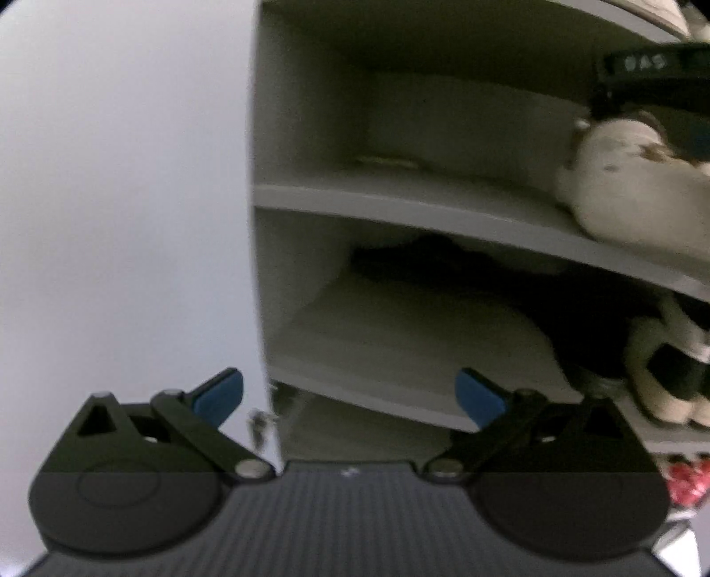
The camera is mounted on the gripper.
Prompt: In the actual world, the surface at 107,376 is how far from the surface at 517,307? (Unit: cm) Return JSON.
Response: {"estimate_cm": 52}

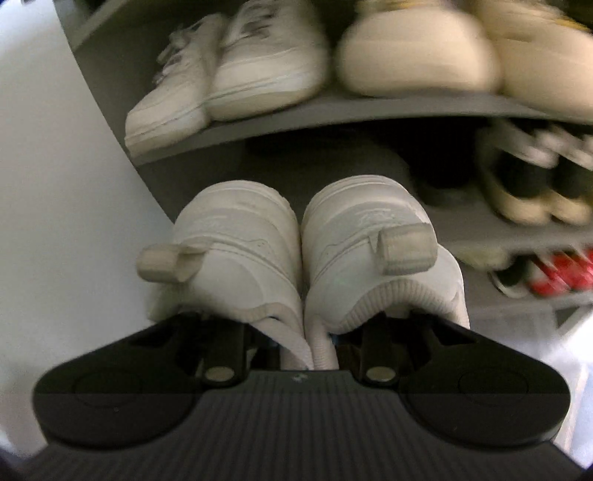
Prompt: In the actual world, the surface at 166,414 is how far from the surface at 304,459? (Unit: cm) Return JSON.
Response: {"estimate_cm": 3}

